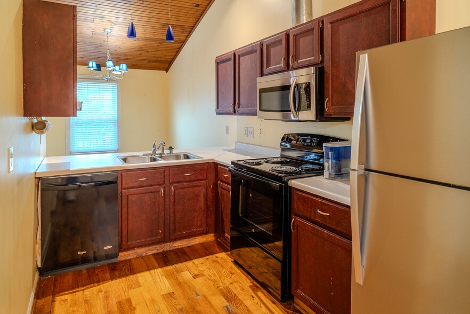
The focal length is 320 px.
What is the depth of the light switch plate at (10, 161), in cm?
150.0
